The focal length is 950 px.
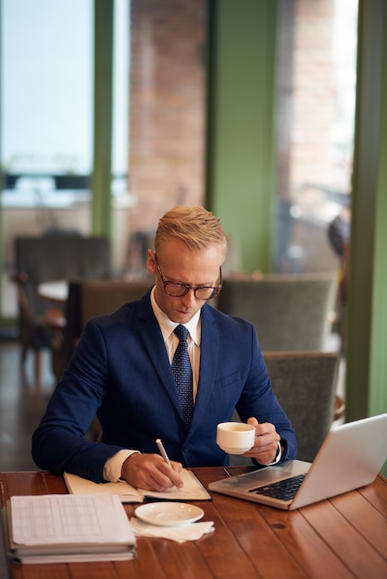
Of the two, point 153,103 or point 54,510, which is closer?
point 54,510

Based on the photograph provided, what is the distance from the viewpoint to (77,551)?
1829 millimetres

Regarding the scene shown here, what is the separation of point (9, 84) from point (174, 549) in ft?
24.4

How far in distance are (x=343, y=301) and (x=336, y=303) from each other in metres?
0.37

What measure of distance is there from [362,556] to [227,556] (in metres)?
0.27

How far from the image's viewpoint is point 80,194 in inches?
353

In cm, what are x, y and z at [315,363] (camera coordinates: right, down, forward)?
(40, 24, 313)

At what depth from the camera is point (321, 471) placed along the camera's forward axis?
2.09 metres

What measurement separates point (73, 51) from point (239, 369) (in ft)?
22.3

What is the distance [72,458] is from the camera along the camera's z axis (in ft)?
7.47

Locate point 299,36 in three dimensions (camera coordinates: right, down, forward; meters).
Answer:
(0.88, -2.10, 7.91)

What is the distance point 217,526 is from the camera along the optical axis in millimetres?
2016

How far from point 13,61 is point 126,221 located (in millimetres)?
1786

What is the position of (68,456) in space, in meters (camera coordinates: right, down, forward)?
(-0.30, 0.40, 2.28)

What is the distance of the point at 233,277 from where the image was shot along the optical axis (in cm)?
529

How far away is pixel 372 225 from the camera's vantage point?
3760 mm

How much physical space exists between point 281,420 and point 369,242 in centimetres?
138

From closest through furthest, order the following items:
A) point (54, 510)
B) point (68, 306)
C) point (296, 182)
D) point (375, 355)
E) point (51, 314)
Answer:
point (54, 510)
point (375, 355)
point (68, 306)
point (51, 314)
point (296, 182)

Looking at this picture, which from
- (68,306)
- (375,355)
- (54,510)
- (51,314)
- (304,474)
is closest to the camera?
(54,510)

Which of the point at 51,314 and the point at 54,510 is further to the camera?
the point at 51,314

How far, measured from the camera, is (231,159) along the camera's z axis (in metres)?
7.57

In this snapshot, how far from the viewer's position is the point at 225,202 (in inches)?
300

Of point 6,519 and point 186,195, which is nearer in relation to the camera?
point 6,519
